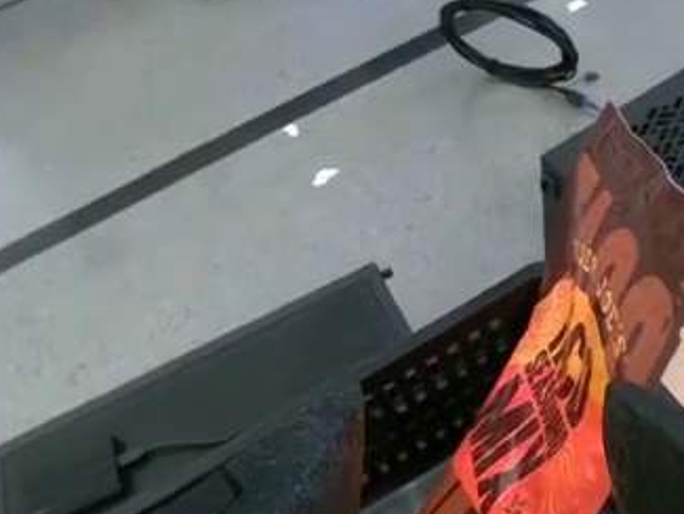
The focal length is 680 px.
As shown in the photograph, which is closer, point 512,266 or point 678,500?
point 678,500

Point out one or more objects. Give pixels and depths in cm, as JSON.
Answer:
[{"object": "brown-orange packet", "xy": [548, 428], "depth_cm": 15.0}]

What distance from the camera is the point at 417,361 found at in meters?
0.184

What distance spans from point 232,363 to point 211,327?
663mm

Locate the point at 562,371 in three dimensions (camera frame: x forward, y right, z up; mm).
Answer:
(153, 52, -27)

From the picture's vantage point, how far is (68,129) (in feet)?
5.765

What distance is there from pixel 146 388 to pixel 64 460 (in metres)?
0.095

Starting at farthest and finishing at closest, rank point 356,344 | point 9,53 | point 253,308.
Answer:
point 9,53
point 253,308
point 356,344

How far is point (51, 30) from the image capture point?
6.647ft

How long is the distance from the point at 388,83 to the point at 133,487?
114.5 cm

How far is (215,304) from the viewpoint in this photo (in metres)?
1.333

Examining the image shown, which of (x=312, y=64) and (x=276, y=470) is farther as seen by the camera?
(x=312, y=64)

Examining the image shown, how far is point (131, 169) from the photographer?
1.616 metres

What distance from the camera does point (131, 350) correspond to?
1.327 m

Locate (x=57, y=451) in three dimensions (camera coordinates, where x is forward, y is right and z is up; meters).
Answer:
(0.657, -0.263, -0.182)

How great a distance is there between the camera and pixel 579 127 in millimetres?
1334

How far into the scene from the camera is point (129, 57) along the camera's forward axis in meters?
1.860

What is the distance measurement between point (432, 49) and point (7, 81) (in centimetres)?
116.2
